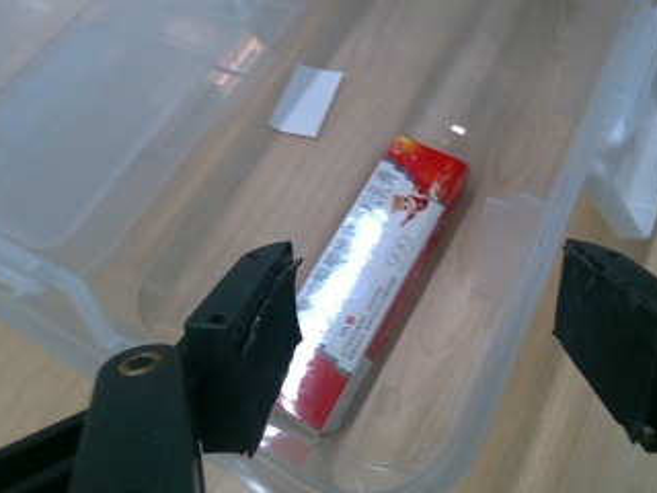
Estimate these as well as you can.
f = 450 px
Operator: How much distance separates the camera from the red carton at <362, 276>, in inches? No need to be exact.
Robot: 8 inches
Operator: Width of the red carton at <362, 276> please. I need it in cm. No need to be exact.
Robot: 4 centimeters
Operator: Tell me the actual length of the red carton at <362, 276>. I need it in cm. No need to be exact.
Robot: 14 centimeters
